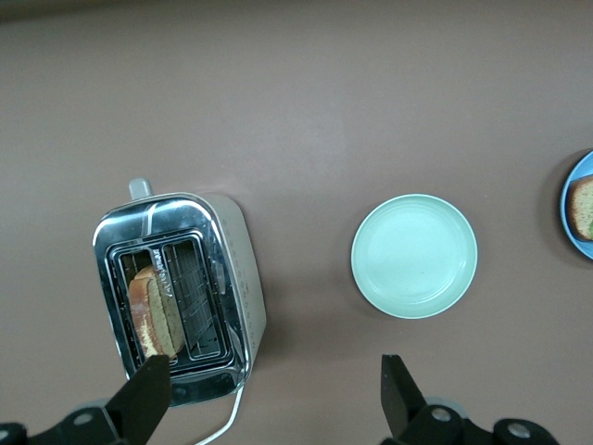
**To aim at the toaster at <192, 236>, where should the TCP go, across and up or down (mm)?**
Left 111 millimeters and up 29 millimeters

**L/R offset to the slice at <155, 314> from the tips (mm)?**
Left 144 millimeters

**Please tell me the depth of the toaster as seen from the camera. In mm, please.**
405 millimeters

**What advance is still needed to bring the fingertips level with the slice at <155, 314> (mm)?**
213 millimeters

